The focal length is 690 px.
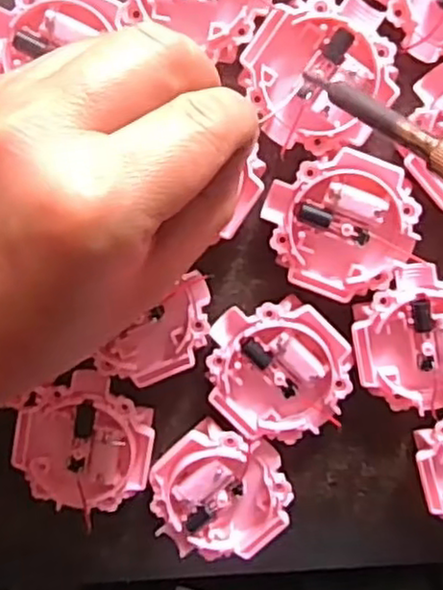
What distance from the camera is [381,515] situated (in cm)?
29.2

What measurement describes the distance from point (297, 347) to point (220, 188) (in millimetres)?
77

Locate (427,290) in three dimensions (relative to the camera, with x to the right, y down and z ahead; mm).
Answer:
(75, -2, 252)

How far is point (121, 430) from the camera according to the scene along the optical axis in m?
0.270

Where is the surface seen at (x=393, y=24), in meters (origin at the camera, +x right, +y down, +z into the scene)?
(0.059, -0.093, 0.229)

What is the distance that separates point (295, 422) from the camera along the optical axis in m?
0.267

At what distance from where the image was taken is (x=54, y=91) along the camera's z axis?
165mm

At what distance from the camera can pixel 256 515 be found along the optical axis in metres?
0.281

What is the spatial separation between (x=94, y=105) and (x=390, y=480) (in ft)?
0.646

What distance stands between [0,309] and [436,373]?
16.2 centimetres

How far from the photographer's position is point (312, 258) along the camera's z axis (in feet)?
0.833

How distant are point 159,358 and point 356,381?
0.075 metres

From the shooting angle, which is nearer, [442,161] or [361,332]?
[442,161]

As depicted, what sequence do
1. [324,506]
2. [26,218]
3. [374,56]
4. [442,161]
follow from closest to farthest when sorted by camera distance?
1. [26,218]
2. [442,161]
3. [374,56]
4. [324,506]

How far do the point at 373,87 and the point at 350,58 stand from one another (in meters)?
0.013

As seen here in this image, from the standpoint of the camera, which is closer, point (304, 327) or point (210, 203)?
point (210, 203)

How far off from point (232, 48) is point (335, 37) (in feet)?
0.118

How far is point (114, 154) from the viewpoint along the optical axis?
16.5 centimetres

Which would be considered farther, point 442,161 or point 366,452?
point 366,452

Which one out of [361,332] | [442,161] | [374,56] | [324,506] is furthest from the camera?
[324,506]

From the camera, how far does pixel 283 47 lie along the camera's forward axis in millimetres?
237

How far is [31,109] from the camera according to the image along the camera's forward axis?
16.2 centimetres

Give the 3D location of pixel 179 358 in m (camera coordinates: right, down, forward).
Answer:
(-0.016, 0.023, 0.262)
